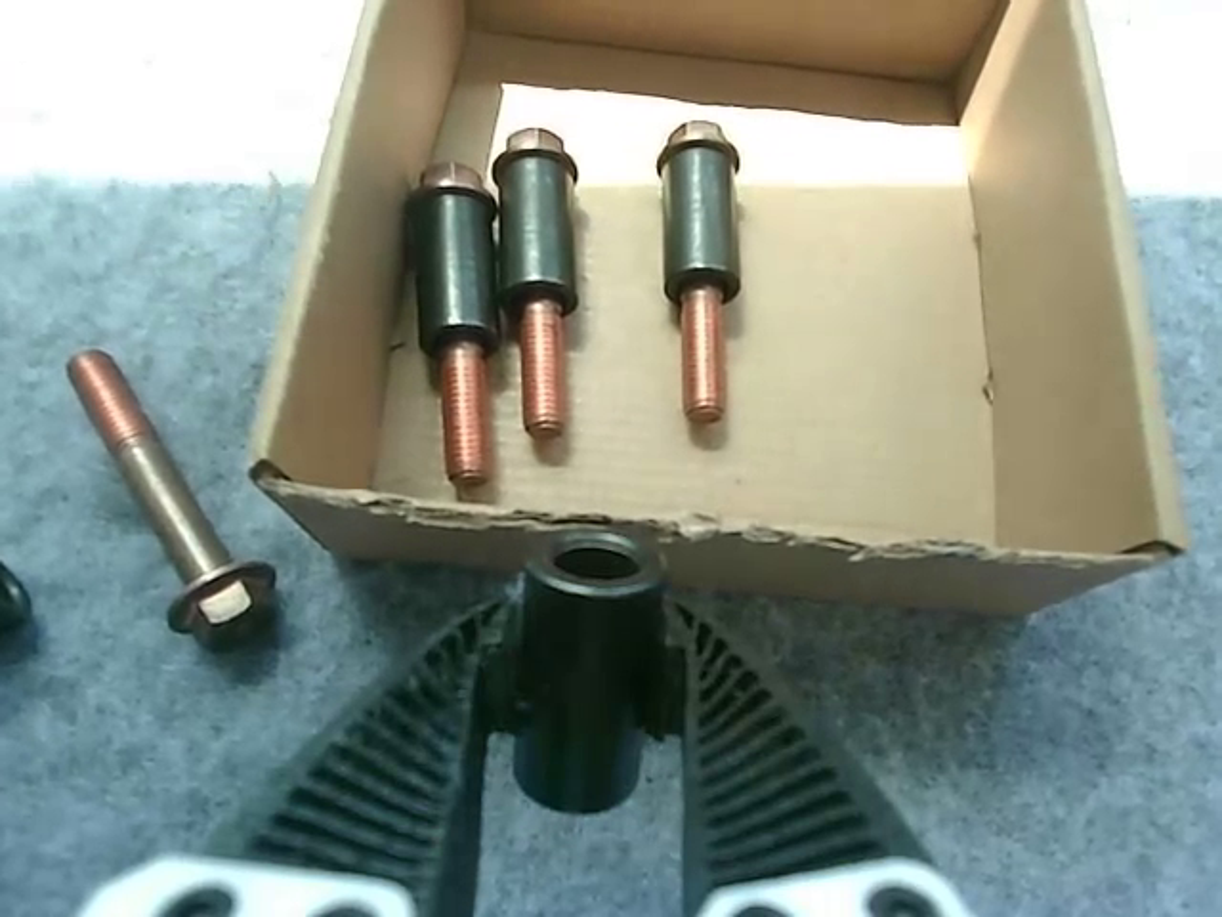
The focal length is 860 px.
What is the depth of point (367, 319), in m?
0.179
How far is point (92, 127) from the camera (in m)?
0.218
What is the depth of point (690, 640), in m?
0.112
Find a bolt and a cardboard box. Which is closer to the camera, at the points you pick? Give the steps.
Bolt: at (222, 606), depth ≈ 16.4 cm
Cardboard box: at (944, 434), depth ≈ 20.4 cm
Depths: 16.4 < 20.4
Closer to the camera: bolt
